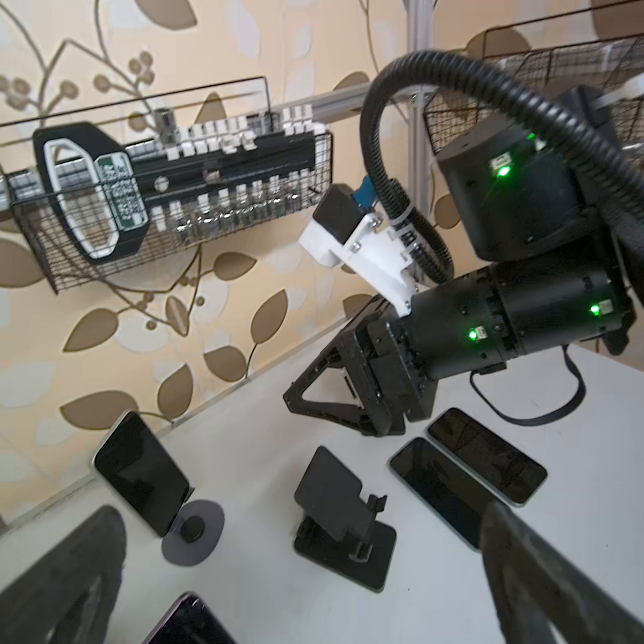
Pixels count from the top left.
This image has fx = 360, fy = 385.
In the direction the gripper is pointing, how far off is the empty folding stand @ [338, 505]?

About 0.203 metres

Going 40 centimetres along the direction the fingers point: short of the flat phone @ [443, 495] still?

No

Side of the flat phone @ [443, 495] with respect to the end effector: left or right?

Right

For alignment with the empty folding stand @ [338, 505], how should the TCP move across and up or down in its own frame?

Right: 0.041 metres, down: 0.254 metres

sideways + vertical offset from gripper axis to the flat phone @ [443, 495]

Right: 0.185 metres, down: 0.311 metres

